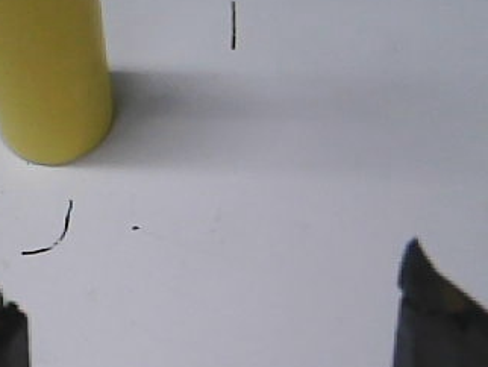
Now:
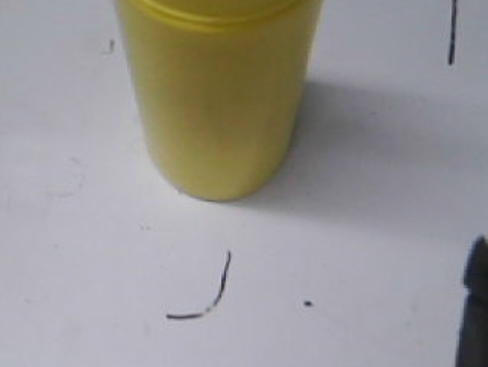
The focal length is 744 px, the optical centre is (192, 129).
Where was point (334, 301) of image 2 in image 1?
[156, 224]
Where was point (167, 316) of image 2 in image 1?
[22, 253]
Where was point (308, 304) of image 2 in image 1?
[136, 228]
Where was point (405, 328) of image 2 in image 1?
[212, 235]
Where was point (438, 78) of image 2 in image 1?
[225, 59]
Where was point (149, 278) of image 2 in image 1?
[7, 229]
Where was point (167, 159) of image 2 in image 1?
[11, 128]
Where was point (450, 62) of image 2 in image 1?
[233, 48]
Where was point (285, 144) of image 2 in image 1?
[105, 110]
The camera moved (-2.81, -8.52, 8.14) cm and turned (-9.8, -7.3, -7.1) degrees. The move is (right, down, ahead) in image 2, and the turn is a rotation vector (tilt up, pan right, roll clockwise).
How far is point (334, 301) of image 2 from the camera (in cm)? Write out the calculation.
In image 1: (156, 224)
Lens distortion: small
With the camera's turn undone = (156, 224) rotated by (9.8, 7.3, 7.1) degrees = (247, 97)
Disparity in y = 97 - 301 = -204 px
Pixels from centre = 97 - 129 = -32 px
Depth = (focal length × move down - pixels from centre × move ahead) / disparity = (744 × (-8.52) - (-32) × 8.14) / (-204) = (-6338.88 - (-260.48)) / (-204) = -6078.4 / (-204) = 29.8 cm
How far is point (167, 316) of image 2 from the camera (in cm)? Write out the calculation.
In image 1: (22, 253)
Lens distortion: small
With the camera's turn undone = (22, 253) rotated by (9.8, 7.3, 7.1) degrees = (115, 108)
Disparity in y = 108 - 316 = -208 px
Pixels from centre = 108 - 129 = -21 px
Depth = (focal length × move down - pixels from centre × move ahead) / disparity = (744 × (-8.52) - (-21) × 8.14) / (-208) = (-6338.88 - (-170.94)) / (-208) = -6167.94 / (-208) = 29.7 cm
